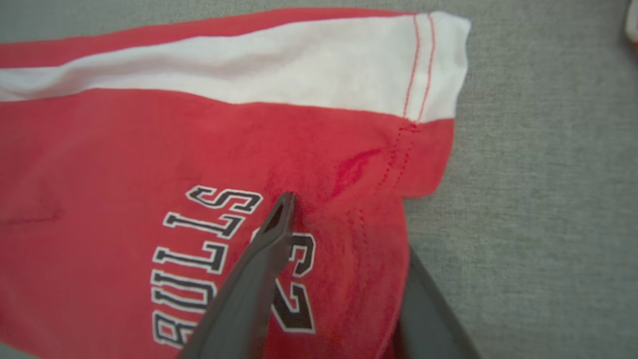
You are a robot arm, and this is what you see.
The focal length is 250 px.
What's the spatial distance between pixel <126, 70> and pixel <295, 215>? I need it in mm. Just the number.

125

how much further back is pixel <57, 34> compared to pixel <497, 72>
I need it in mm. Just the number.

71

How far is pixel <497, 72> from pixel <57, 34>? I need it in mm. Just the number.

285

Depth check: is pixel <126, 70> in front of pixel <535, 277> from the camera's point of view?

no

